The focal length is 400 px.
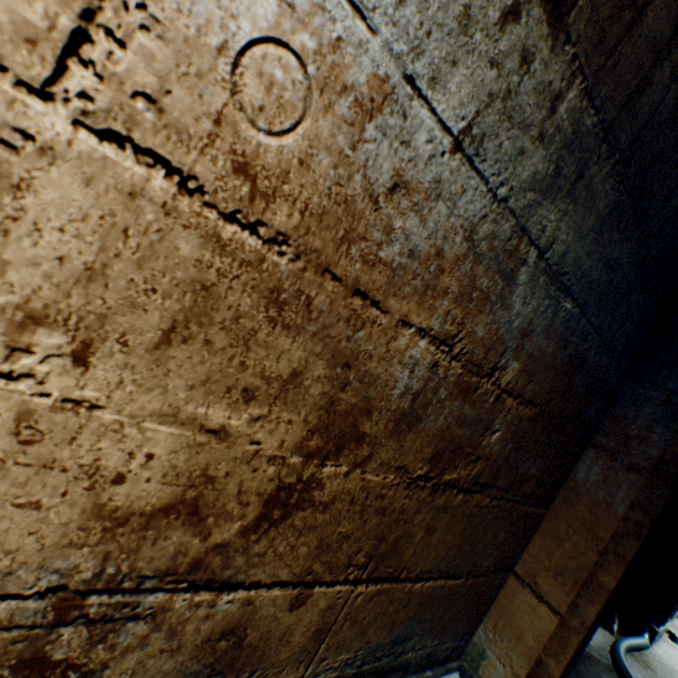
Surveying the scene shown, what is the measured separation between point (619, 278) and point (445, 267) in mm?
853

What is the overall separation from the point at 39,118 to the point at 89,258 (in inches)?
5.9

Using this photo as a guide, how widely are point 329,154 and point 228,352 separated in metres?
0.35

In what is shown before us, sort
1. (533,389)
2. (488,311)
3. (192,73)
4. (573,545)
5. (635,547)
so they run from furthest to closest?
(573,545) > (635,547) > (533,389) > (488,311) > (192,73)

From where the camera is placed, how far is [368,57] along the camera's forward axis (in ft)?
1.94

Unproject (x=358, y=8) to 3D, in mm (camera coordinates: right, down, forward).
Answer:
(28, -467, 559)

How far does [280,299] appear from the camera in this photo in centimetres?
65

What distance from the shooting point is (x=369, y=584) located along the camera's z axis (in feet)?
3.66

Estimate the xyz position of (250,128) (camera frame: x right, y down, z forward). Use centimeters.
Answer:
(-12, -29, 53)

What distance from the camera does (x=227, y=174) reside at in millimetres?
537

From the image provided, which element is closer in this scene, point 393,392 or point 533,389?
point 393,392

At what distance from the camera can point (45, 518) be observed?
22.0 inches

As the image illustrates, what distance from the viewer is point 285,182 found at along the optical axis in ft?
1.92

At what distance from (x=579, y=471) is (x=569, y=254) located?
1.06 metres

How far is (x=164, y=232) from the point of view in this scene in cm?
52

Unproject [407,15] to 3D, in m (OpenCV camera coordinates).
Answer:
(0.10, -0.49, 0.60)

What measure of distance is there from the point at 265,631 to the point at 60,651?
17.3 inches

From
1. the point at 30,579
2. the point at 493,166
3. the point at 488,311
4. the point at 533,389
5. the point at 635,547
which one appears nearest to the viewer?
the point at 30,579

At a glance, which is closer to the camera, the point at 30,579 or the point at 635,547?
the point at 30,579

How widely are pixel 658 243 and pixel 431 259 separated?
1.12 m

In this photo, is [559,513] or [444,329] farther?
[559,513]

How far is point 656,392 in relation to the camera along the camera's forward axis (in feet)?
5.31

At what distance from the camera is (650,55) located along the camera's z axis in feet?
3.21
